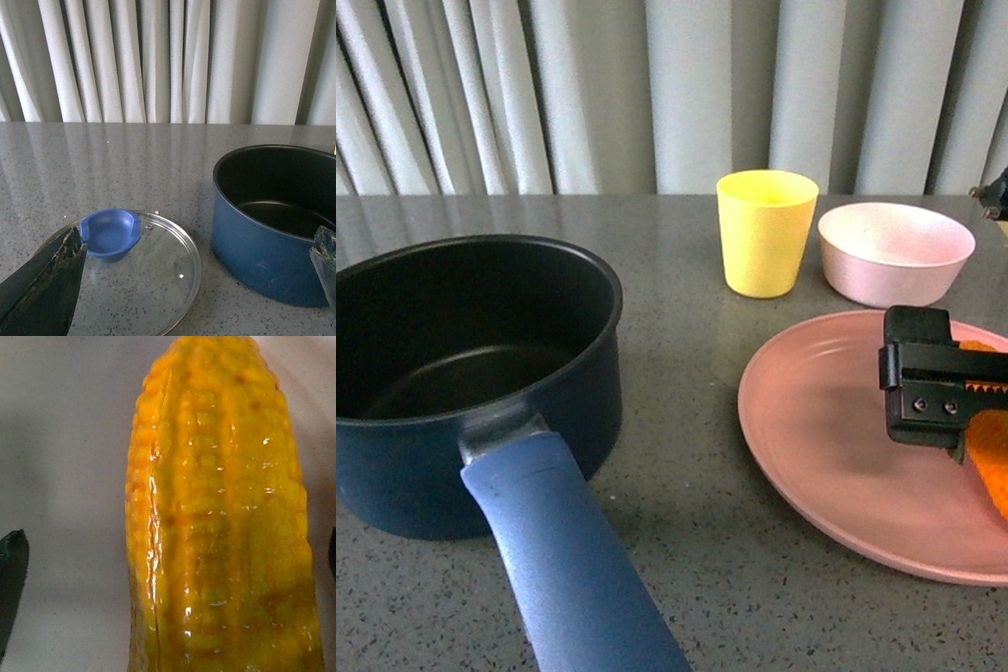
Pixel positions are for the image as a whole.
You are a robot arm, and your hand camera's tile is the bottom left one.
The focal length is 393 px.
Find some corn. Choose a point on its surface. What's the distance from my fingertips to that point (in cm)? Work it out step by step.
Where the fingertips would meet: pixel (165, 538), depth ≈ 10.0 cm
Corn: pixel (218, 505), depth ≈ 8.0 cm
Forward = object depth − fingertip depth = 8.0 − 10.0 = -2.0 cm
Right of the fingertips ≈ 0.9 cm
Down from the fingertips ≈ -1.1 cm
Straight-line distance = √(forward² + right² + down²) = √((-2.0)² + 0.9² + (-1.1)²) = 2.5 cm
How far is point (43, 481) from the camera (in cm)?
12.3
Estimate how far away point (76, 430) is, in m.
0.123
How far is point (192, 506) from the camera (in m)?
0.080
